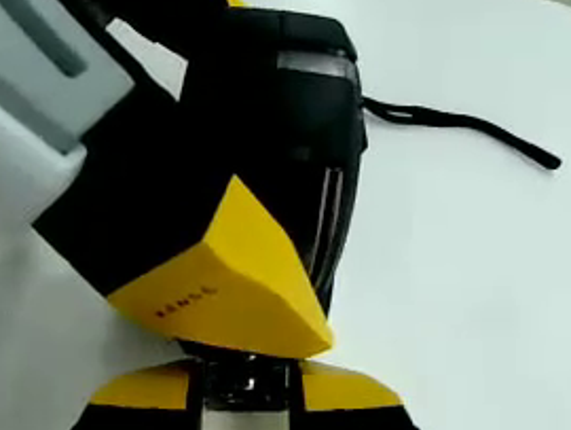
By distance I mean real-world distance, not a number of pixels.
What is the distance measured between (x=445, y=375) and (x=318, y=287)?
0.074m

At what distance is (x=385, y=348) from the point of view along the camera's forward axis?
144 mm

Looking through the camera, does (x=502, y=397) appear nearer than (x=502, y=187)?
Yes

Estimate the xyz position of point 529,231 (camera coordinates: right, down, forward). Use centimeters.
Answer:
(11.1, 1.1, 18.3)

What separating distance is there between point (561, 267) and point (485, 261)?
0.138ft

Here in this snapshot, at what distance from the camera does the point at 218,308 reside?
73 mm

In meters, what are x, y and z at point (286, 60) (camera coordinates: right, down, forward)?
(0.000, -0.033, 0.092)

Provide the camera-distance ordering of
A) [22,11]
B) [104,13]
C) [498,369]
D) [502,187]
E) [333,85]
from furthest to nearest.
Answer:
[502,187], [498,369], [104,13], [333,85], [22,11]

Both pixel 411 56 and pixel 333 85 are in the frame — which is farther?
pixel 411 56

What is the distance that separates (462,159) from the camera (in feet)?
0.674

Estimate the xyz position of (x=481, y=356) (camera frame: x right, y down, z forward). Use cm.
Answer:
(7.0, 5.3, 14.5)

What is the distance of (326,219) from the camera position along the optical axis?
9.3cm

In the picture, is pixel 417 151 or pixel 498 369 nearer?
pixel 498 369

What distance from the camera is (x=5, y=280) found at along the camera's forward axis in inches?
5.37

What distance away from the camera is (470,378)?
14.0 centimetres

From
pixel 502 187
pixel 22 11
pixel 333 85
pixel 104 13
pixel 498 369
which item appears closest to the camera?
pixel 22 11

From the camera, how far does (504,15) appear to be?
326 millimetres

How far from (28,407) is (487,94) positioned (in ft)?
0.896

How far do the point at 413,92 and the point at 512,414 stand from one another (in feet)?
0.560

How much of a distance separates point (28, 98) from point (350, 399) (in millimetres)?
82

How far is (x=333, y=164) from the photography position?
8.9 cm

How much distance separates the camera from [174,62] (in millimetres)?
225

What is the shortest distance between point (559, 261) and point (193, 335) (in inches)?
6.68
